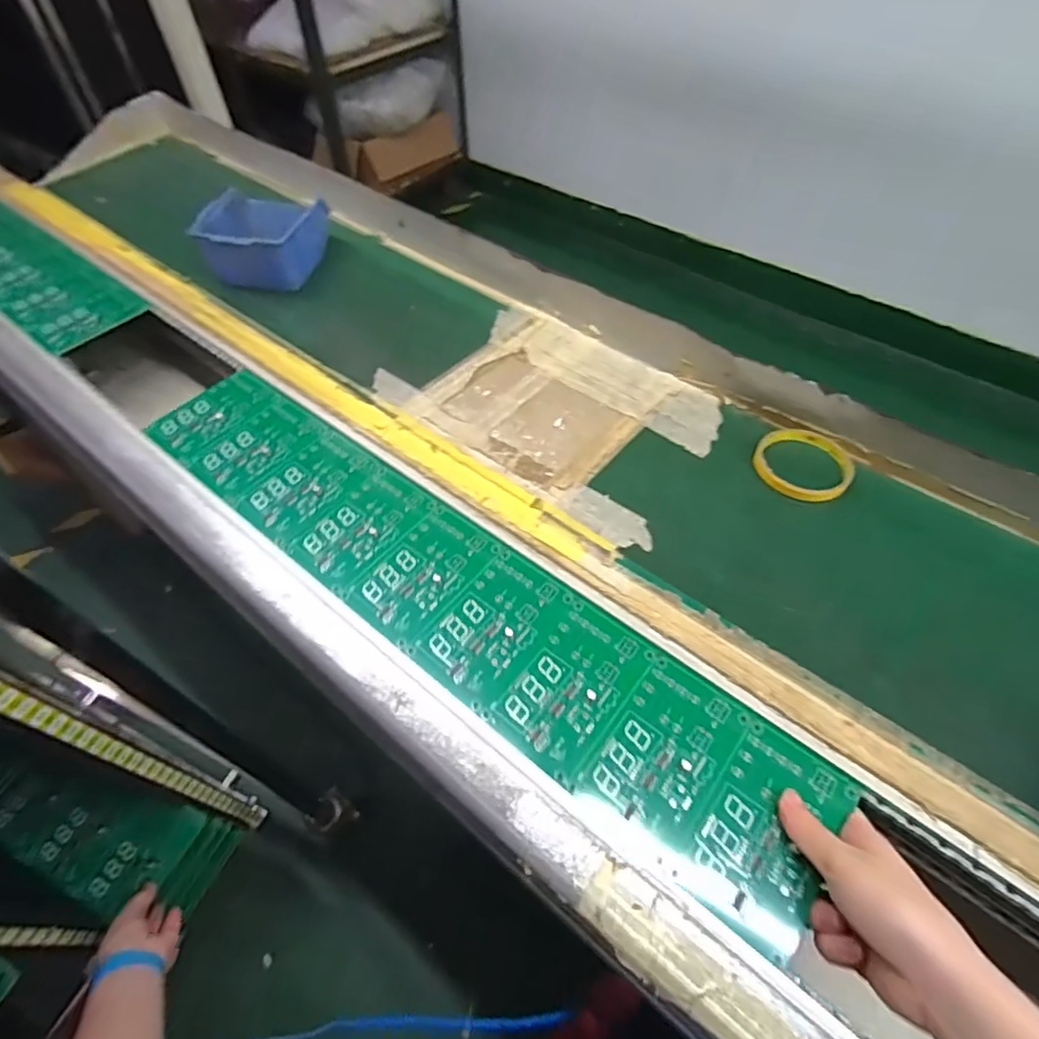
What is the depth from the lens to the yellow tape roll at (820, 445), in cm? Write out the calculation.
Edges: (751, 464), (855, 464)
Actual span parallel to the image plane ≈ 9.7 cm
Span in pixels = 855 - 751 = 104 px
Focal length ≈ 590 px
Distance = focal length · actual span / span in pixels = 590 · 9.7 / 104 = 55.0 cm
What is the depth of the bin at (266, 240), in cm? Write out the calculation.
Edges: (188, 231), (329, 231)
Actual span parallel to the image plane ≈ 18.0 cm
Span in pixels = 329 - 188 = 141 px
Distance = focal length · actual span / span in pixels = 590 · 18.0 / 141 = 75.3 cm
